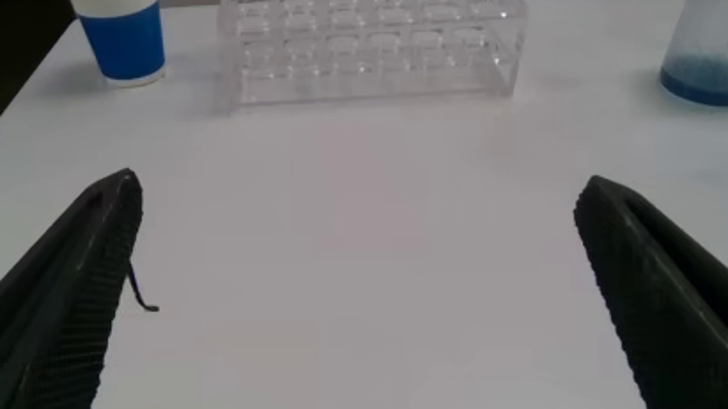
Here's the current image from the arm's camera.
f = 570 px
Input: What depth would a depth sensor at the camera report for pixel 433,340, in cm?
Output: Around 29.9 cm
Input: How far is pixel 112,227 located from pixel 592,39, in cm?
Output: Around 56.1 cm
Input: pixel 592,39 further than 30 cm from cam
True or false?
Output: True
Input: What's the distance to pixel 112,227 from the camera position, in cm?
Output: Around 9.4 cm
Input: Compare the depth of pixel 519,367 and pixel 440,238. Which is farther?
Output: Pixel 440,238
